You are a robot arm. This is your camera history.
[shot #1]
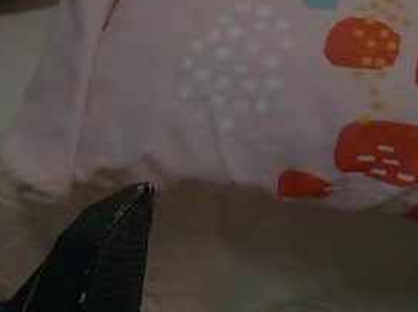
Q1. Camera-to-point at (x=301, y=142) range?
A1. The depth is 32.9cm.

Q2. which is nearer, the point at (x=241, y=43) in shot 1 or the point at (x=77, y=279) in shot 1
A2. The point at (x=77, y=279) in shot 1 is closer to the camera.

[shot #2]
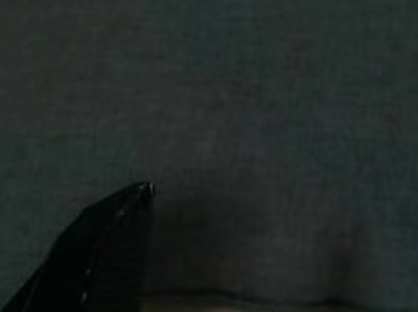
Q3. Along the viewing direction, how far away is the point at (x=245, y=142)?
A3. Looks like 23.4cm.

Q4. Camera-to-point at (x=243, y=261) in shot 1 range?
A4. It's about 46.4cm away.

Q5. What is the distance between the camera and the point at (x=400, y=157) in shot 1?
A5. That's 31.6cm.

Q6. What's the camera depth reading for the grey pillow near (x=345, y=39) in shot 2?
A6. The grey pillow near (x=345, y=39) in shot 2 sits about 24.1cm away.

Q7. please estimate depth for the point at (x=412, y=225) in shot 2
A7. Depth: 21.5cm.

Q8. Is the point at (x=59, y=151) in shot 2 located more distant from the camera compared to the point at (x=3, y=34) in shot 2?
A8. No

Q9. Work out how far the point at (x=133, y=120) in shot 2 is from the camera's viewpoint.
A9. 25.1cm.

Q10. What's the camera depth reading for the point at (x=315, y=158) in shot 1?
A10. The point at (x=315, y=158) in shot 1 sits about 33.0cm away.

